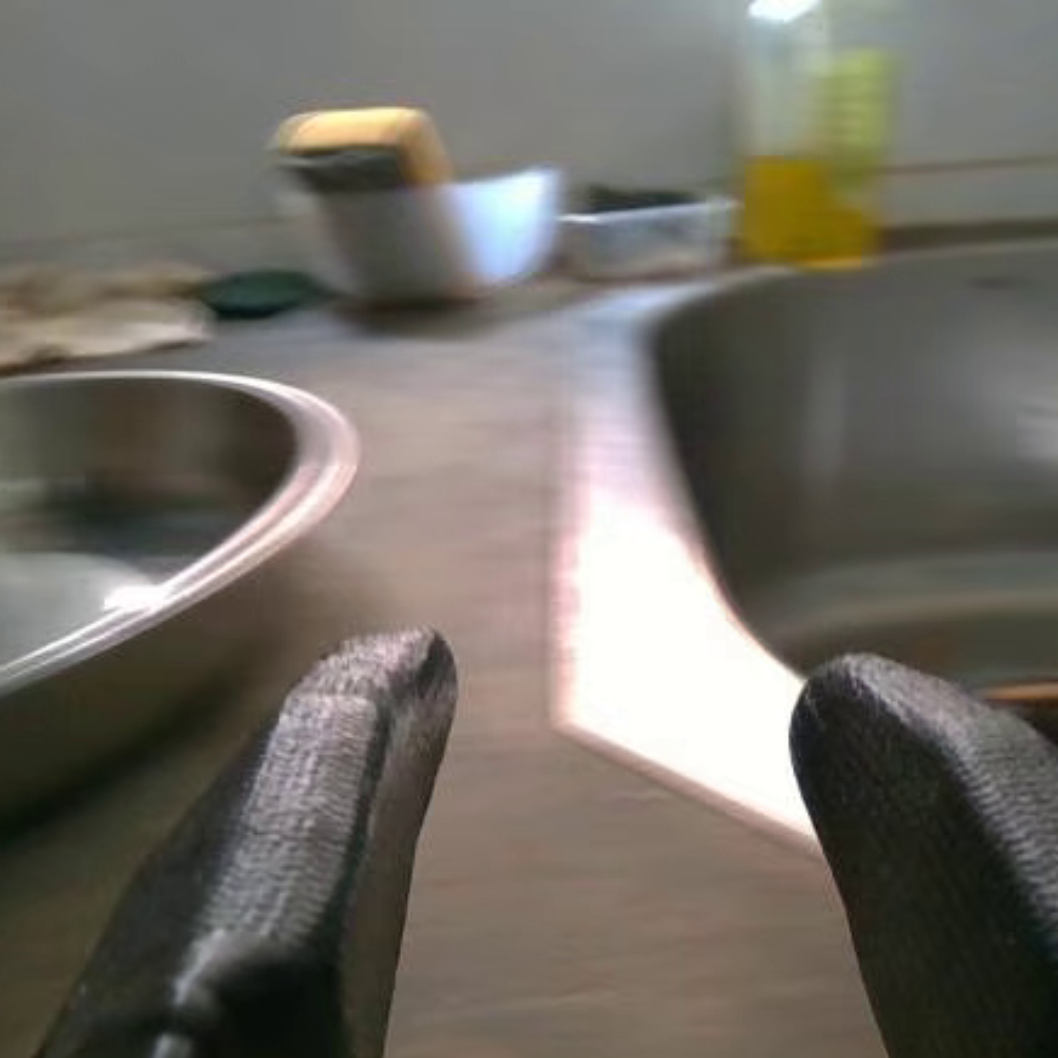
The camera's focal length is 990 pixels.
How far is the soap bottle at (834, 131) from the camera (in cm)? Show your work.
True span: about 7.3 cm
Edge pixels: (742, 130), (888, 133)
Span in the image = sqrt((888 - 742)^2 + (133 - 130)^2) = 146 px
Depth = focal length * true span / span in the image = 990 * 7.3 / 146 = 49.5 cm
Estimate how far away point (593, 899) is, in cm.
12.5
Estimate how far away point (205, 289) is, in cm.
54.2
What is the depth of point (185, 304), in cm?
51.9
